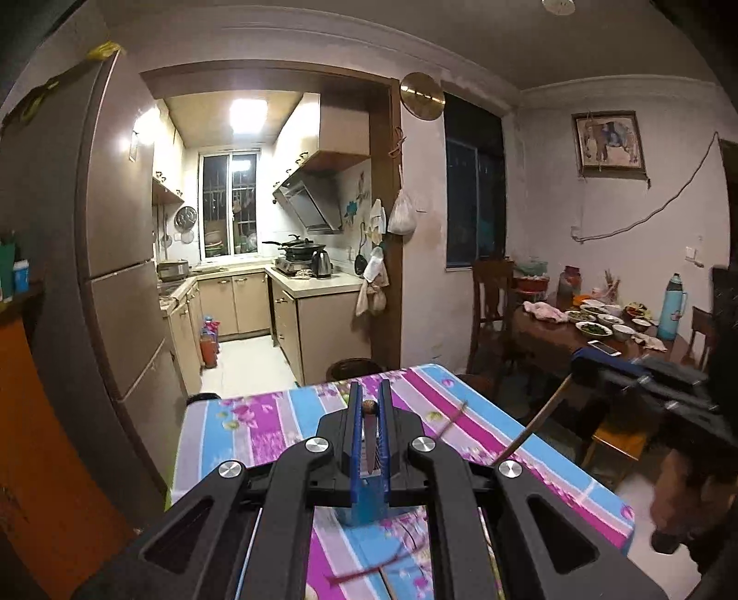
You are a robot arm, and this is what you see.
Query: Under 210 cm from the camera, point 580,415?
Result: yes
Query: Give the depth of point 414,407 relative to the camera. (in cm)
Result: 68.4
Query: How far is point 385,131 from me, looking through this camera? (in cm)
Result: 146.9
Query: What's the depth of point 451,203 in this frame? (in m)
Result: 1.817
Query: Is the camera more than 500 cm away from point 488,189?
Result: no
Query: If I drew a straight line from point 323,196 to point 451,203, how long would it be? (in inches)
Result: 42.2
